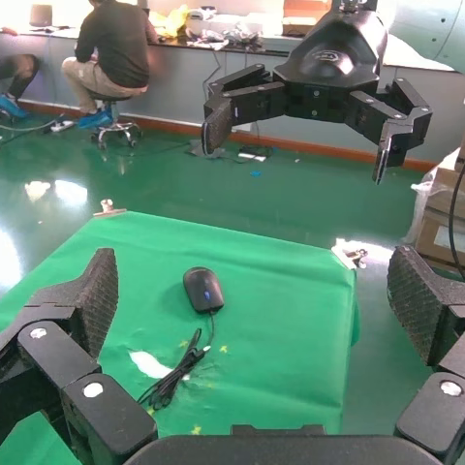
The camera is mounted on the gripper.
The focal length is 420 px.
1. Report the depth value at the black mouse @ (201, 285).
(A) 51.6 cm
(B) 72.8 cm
B
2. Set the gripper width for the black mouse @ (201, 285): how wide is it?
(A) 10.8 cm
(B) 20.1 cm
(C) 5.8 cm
C
